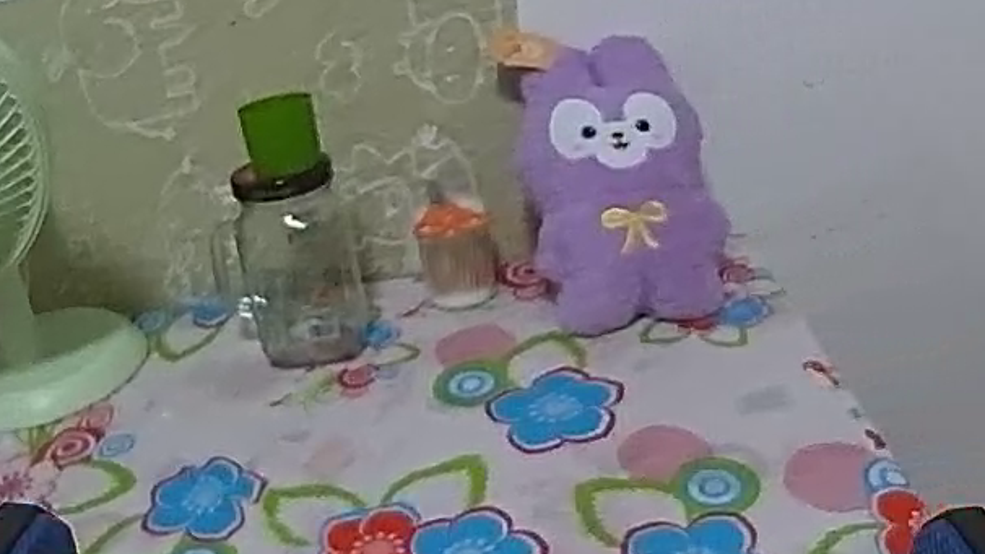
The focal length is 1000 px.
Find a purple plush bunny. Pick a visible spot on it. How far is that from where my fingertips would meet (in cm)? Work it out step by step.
Where the fingertips would meet: at (496, 505), depth ≈ 12.9 cm
Purple plush bunny: at (610, 153), depth ≈ 69.2 cm
Forward = object depth - fingertip depth = 69.2 - 12.9 = 56.3 cm
Right of the fingertips ≈ 8.4 cm
Down from the fingertips ≈ -8.9 cm
Distance = √(forward² + right² + down²) = √(56.3² + 8.4² + (-8.9)²) = 57.6 cm
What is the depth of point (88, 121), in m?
0.774
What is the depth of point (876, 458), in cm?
51.0
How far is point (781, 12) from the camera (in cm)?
76.7
